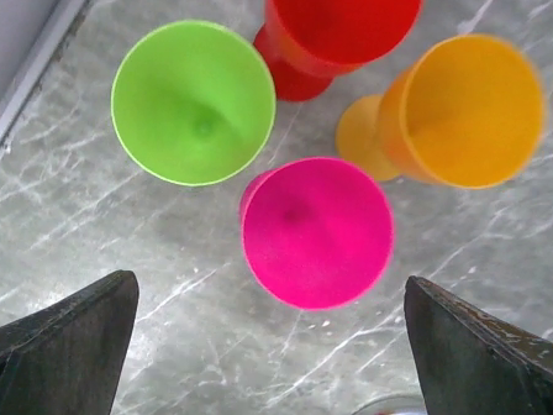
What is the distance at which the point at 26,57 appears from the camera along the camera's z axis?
16.21 inches

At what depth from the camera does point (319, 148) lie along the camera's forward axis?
0.42 metres

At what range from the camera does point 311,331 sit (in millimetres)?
432

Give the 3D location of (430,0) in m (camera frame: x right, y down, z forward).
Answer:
(0.133, -0.179, 0.423)

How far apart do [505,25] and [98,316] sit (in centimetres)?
44.2

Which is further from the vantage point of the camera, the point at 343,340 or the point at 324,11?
the point at 343,340

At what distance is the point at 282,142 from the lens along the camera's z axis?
1.373 ft

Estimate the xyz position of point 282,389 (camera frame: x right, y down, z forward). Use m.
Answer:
(0.005, 0.165, 0.433)

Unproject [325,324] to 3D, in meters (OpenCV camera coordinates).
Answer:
(0.044, 0.105, 0.433)

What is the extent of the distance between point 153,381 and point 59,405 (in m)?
0.35

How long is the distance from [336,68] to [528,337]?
0.636 ft

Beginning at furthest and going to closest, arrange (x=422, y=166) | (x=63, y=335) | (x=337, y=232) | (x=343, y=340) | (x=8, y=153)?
(x=343, y=340) > (x=8, y=153) > (x=337, y=232) > (x=422, y=166) > (x=63, y=335)

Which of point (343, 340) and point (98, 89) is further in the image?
point (343, 340)

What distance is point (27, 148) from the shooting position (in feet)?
1.30

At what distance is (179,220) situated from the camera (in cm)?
41.4

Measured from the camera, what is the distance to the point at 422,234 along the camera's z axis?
17.19 inches

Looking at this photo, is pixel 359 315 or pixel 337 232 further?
pixel 359 315

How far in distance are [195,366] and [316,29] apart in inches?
11.64

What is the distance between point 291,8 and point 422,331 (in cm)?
26.0

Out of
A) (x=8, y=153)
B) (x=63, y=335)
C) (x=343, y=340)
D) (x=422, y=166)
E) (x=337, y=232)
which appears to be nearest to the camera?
(x=63, y=335)

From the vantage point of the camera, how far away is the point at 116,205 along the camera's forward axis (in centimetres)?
40.8

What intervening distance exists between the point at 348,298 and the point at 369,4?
181 millimetres

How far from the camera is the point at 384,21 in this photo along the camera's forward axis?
28.9cm
